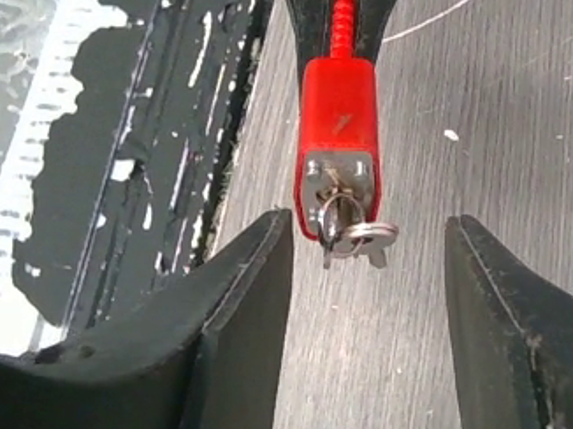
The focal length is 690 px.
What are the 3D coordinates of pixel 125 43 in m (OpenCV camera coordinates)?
(-0.096, -0.104, 0.422)

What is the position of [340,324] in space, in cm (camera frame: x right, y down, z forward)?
(2.7, 5.4, 35.0)

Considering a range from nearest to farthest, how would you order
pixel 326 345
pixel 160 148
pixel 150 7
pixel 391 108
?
1. pixel 326 345
2. pixel 391 108
3. pixel 160 148
4. pixel 150 7

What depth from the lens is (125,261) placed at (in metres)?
0.386

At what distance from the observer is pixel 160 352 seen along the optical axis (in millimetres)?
78

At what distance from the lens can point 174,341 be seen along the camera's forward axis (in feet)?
0.273

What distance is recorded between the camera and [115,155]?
404 mm

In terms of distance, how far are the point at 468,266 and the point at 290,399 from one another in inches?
9.92

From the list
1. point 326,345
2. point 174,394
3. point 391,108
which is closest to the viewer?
point 174,394

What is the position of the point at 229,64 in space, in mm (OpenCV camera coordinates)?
(-33, -88, 404)

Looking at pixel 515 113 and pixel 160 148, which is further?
pixel 160 148

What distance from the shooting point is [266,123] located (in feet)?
1.274

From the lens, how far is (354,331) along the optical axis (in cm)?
34.7

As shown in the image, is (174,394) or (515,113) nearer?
(174,394)

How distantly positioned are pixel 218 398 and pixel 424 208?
0.924 feet

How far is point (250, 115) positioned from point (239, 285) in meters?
0.297

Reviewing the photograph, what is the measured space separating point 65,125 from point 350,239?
12.00 inches

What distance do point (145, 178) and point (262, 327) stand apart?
295mm

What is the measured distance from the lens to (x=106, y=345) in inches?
3.23

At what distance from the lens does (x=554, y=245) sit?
1.090 feet

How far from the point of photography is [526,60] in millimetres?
360

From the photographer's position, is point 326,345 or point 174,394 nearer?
point 174,394

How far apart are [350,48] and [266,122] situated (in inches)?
8.48
